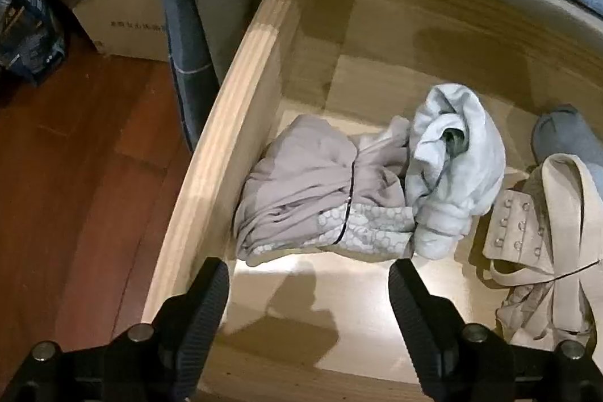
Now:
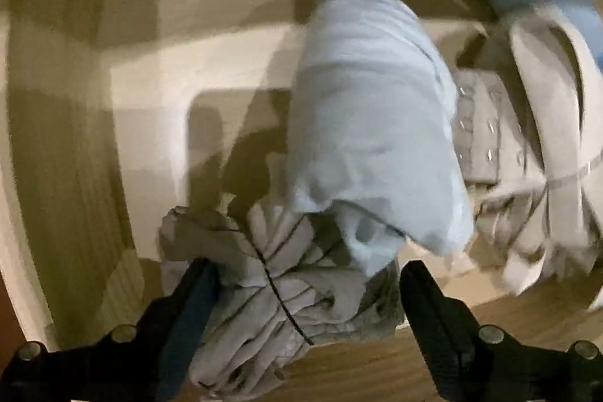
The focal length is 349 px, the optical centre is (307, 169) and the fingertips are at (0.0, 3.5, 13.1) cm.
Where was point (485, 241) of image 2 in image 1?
[502, 325]
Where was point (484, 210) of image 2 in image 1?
[508, 303]
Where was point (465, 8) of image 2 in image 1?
[519, 159]
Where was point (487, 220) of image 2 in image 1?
[507, 309]
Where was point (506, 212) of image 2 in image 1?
[523, 303]
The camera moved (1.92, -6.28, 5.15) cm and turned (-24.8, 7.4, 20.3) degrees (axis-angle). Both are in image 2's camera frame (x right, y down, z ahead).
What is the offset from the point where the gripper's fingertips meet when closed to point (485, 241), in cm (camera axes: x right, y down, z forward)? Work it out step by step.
Match in image 1: (502, 325)
Lens distortion: too large to triangulate
Estimated depth: about 15.3 cm
Right of the camera: about 8.7 cm
Down from the camera: about 3.5 cm
Offset = (right, down, depth) - fingertips = (8.7, 3.5, 15.3) - (0.0, 3.5, 13.1) = (8.7, 0.0, 2.2) cm
Between the fingers? no
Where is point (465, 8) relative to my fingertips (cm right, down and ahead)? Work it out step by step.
Match in image 1: (519, 159)
Lens distortion: too large to triangulate
Estimated depth: about 14.8 cm
Right of the camera: about 7.9 cm
Down from the camera: about -8.0 cm
Offset = (right, down, depth) - fingertips = (7.9, -8.0, 14.8) - (0.0, 3.5, 13.1) = (7.9, -11.5, 1.7) cm
Between the fingers? no
